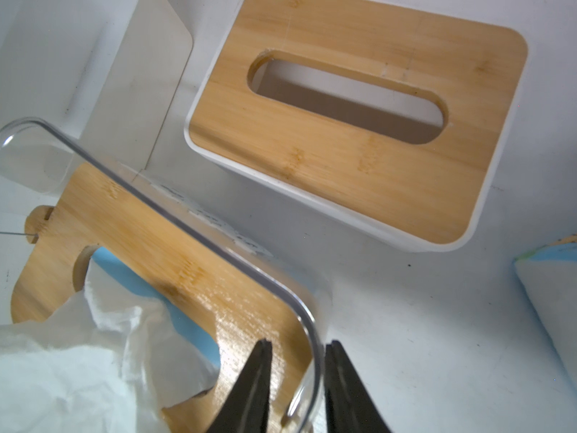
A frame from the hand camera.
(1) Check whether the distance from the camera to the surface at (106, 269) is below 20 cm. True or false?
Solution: true
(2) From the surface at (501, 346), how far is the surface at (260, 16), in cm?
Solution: 25 cm
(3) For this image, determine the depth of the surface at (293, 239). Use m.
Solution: 0.19 m
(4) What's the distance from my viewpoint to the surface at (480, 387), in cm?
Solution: 15 cm
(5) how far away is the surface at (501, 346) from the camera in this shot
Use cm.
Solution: 15 cm
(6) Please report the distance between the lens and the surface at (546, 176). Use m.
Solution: 0.16 m
